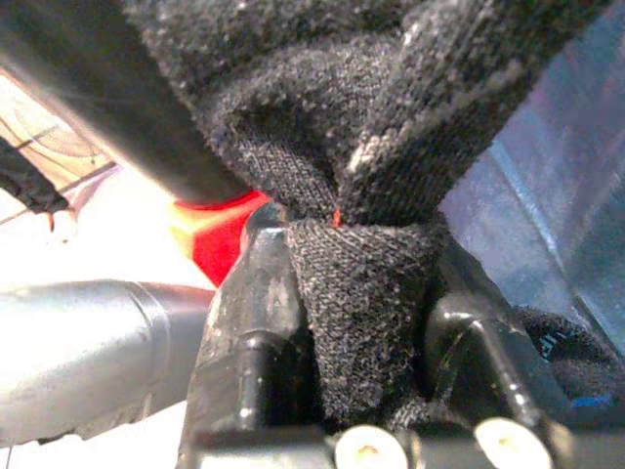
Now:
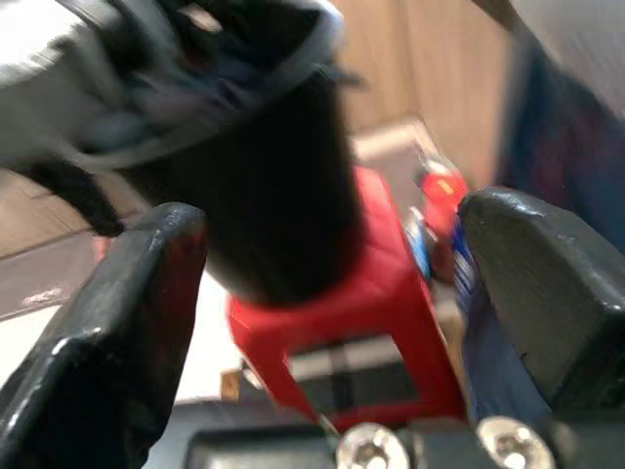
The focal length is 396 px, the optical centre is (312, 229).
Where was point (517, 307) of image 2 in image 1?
on the gripper
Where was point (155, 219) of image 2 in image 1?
on the gripper
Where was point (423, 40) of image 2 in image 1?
out of view
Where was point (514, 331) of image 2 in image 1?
on the gripper
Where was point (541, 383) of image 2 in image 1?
on the gripper
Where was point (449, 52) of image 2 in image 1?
out of view
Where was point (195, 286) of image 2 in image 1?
on the gripper
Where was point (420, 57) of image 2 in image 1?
out of view
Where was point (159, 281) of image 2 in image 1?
on the gripper
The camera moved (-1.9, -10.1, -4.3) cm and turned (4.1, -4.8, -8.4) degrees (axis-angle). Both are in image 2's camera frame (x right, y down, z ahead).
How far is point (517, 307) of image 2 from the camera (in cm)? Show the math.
In image 1: it moves with the camera, so can't triangulate
Depth ≈ 8.0 cm
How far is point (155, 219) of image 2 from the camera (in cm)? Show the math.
In image 1: it moves with the camera, so can't triangulate
Depth ≈ 7.8 cm
